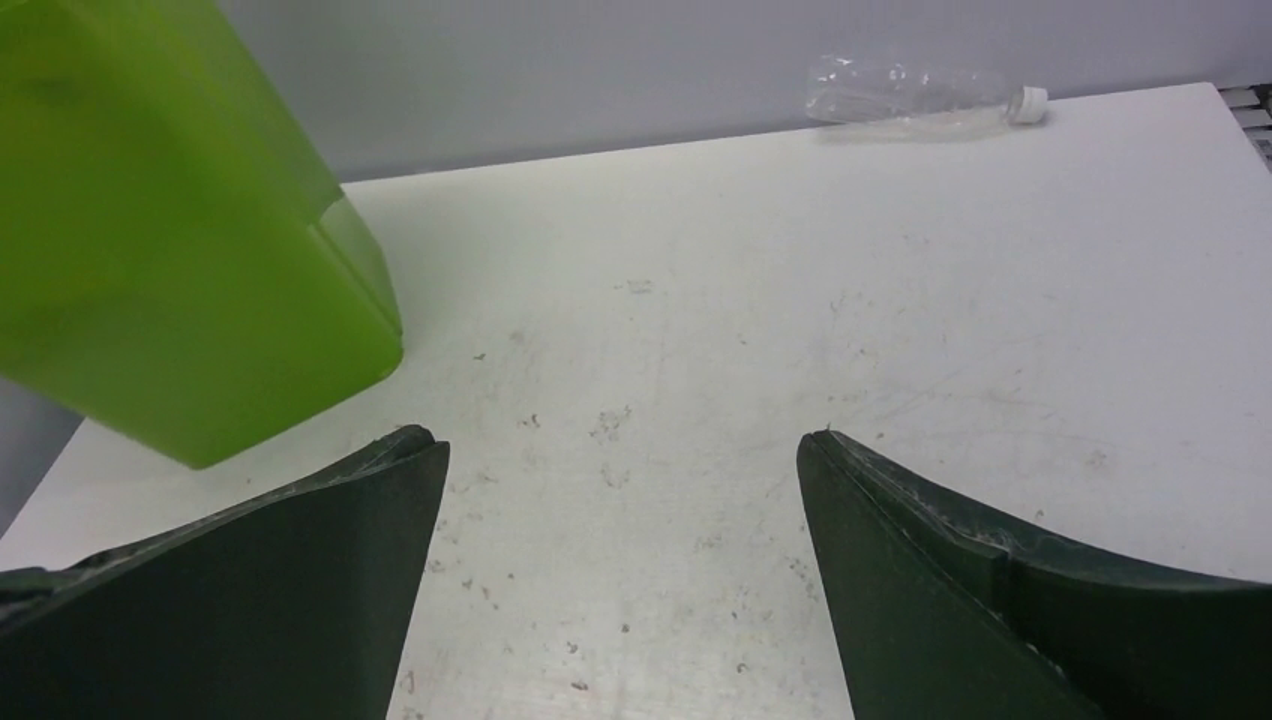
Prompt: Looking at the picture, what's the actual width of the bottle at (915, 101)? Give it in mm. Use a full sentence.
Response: Measured across, the bottle at (915, 101) comes to 62 millimeters.

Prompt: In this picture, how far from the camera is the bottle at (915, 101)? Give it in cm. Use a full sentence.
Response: The bottle at (915, 101) sits 63.0 centimeters from the camera.

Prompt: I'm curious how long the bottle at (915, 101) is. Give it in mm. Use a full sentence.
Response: The physical length of the bottle at (915, 101) comes to roughly 215 millimeters.

